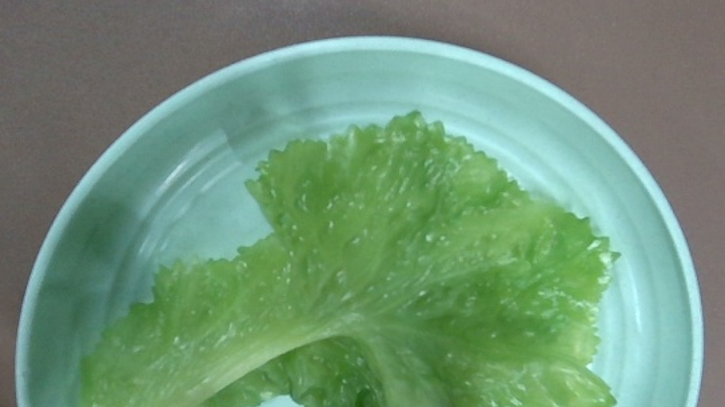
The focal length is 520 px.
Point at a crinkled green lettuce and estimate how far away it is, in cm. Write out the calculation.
Pixel: (418, 298)
Opposite edges: (153, 288), (591, 358)
Size in pixels = √((591 - 153)² + (358 - 288)²) = 444 px
Actual size ≈ 13.2 cm
Distance from the camera = focal length · actual size / size in pixels = 520 · 13.2 / 444 = 15.5 cm
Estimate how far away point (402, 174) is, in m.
0.148
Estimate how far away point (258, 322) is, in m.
0.145
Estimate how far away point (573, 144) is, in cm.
14.5
